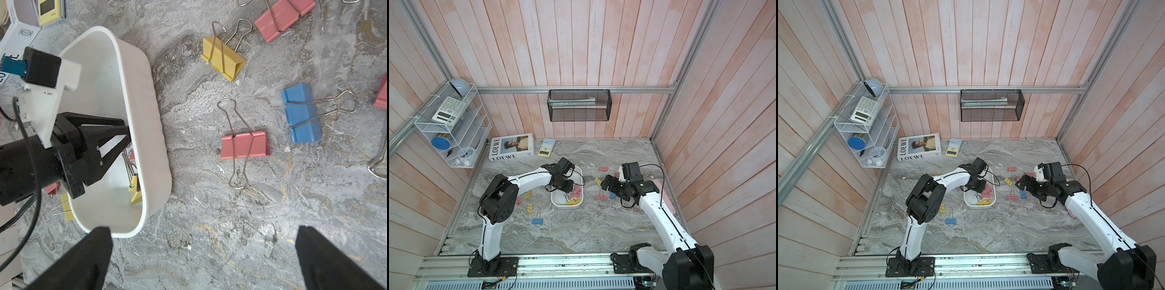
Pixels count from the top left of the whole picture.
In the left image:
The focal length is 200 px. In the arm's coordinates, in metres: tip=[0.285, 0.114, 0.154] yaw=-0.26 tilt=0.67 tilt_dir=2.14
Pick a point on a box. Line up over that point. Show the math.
Box: at (142, 118)
Spot straight below the gripper: (274, 167)
Gap right in the image ≈ -0.141 m
Gap up in the image ≈ 0.048 m
Image right, in the arm's axes = (cos(yaw), sin(yaw)) = (cos(-0.26), sin(-0.26)) = (0.966, -0.257)
Image up, in the arm's axes = (-sin(yaw), cos(yaw)) = (0.257, 0.966)
Move = gap right * image right + gap up * image up = -0.141 * (0.966, -0.257) + 0.048 * (0.257, 0.966) = (-0.124, 0.083) m
Goal = tip + move = (0.285, 0.114) + (-0.124, 0.083) = (0.161, 0.197) m
Length of the move = sqrt((-0.124)^2 + 0.083^2) = 0.149 m
Lined up already (within 0.02 m)? 0.149 >= 0.02, so no
